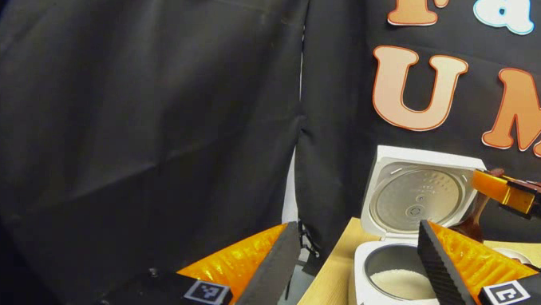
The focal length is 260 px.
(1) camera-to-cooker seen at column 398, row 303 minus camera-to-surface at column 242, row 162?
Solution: About -46.8 cm.
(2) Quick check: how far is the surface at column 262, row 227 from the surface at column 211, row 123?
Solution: About 55.8 cm.
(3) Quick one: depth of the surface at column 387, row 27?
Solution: About 73.2 cm.
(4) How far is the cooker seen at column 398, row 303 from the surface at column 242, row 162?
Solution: About 60.8 cm.
